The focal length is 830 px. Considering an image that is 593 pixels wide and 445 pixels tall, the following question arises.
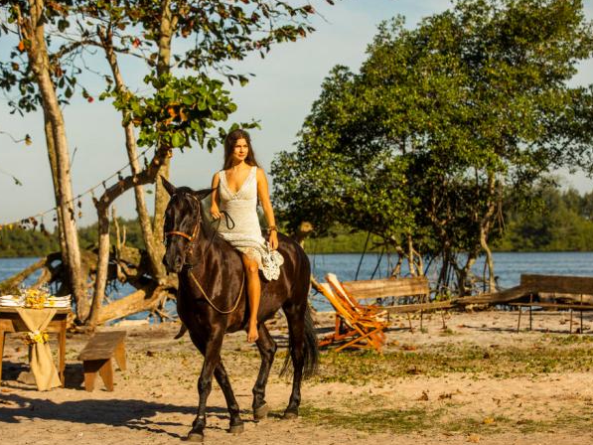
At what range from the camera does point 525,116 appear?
2341 cm

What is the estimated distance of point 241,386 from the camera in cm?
1101

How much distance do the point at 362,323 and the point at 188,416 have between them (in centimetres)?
566

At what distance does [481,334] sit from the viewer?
1655cm

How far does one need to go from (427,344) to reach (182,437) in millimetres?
8175

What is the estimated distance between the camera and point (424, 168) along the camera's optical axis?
24.1m

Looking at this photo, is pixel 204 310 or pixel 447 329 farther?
pixel 447 329

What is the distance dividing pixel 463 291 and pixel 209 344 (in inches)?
722

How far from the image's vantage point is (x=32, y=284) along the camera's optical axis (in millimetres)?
19959

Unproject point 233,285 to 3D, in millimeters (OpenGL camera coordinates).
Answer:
(-610, -615, -8057)

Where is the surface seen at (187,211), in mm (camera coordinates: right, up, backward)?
(-972, 102, -7351)

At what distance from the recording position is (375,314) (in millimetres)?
15461

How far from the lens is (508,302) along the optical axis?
18.9m

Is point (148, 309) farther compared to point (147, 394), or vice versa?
point (148, 309)

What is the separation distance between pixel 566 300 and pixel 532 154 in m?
6.92

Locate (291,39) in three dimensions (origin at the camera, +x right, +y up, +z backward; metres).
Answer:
(-0.11, 4.00, -18.05)

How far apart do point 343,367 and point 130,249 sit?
10.3 metres

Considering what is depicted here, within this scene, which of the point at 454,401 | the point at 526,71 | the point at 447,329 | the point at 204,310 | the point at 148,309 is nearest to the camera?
the point at 204,310

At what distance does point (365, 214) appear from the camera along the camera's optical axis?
23.7 m

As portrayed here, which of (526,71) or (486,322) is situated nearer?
(486,322)

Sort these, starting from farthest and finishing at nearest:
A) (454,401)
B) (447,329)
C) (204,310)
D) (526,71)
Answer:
(526,71)
(447,329)
(454,401)
(204,310)

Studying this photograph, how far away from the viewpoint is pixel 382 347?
14763mm

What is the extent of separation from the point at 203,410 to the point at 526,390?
428cm
